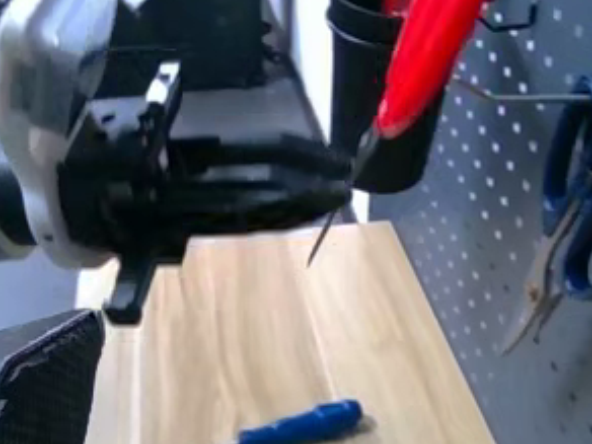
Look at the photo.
Q1. distance from the surface at (x=140, y=292) to the surface at (x=515, y=370)? Answer in a sentence.
A1. That's roughly 25.3 cm.

Q2. How much further from the camera does the surface at (x=552, y=238) appear to be than the surface at (x=41, y=380)? Tell me briefly.
A2. Just about 26.1 cm.

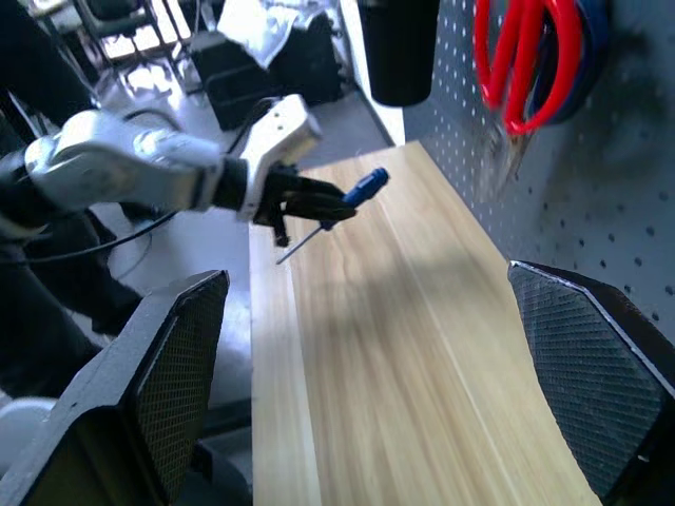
Q3. distance from the surface at (x=33, y=183) to the surface at (x=56, y=180)? Answer in a sentence.
A3. That's roughly 2.2 cm.

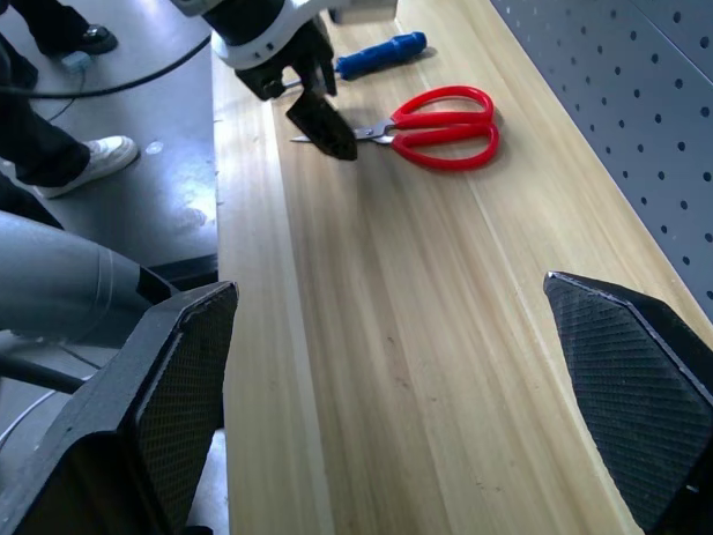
Q4. distance from the surface at (x=678, y=303) to the surface at (x=448, y=58)? Answer in a sentence.
A4. That's roughly 26.8 cm.

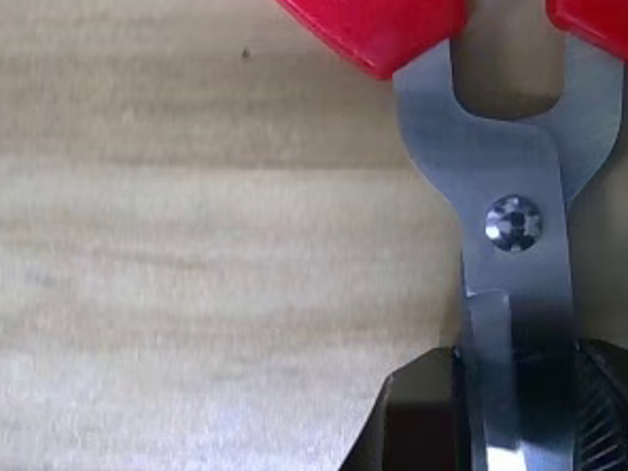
Q5. distance from the surface at (x=298, y=164) to the surface at (x=68, y=11)? Answer in a sentence.
A5. That's roughly 3.2 cm.

